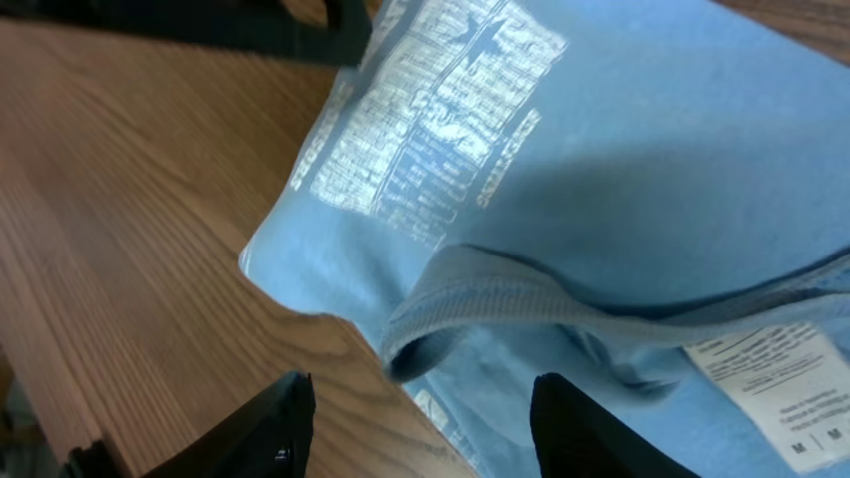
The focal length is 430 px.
- Relative to the blue T-shirt located at column 589, row 146, is the camera's pointing error a rightward one? Format: JSON
- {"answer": "no"}
- Suppose a check flags an error unless the white label located at column 777, row 365 sits right of the gripper from the camera's view. Would the check pass? Format: JSON
- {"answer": "yes"}
- Suppose the arm on whichever side of the frame is closer handles the blue T-shirt located at column 589, row 146. Is that the right-side arm? Format: JSON
- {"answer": "yes"}
